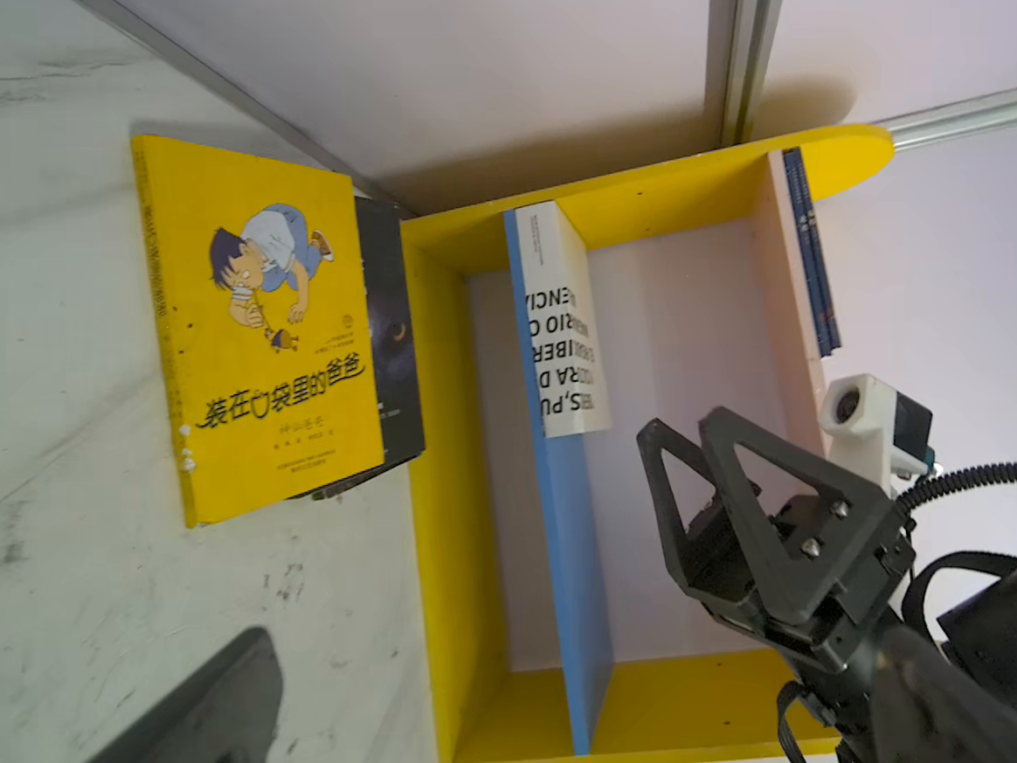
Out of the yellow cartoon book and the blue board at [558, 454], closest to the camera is the yellow cartoon book.
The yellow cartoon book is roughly 5.6 inches across.
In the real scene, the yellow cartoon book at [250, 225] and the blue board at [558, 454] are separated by 14.2 inches, point to point.
